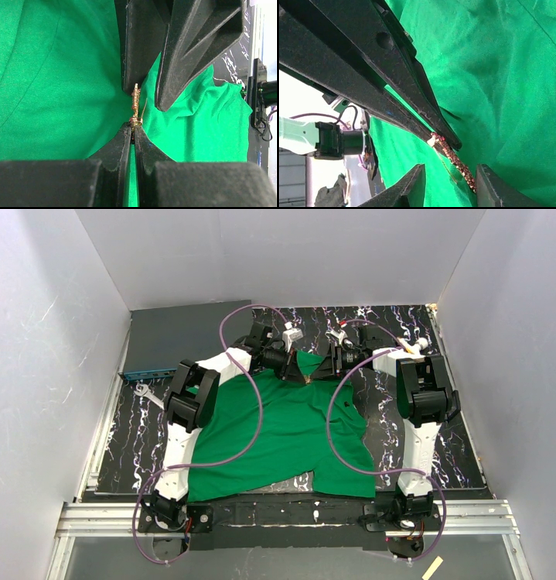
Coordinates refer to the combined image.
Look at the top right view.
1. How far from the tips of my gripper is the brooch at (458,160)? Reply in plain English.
Right now, the brooch at (458,160) is 1 cm from the gripper tips.
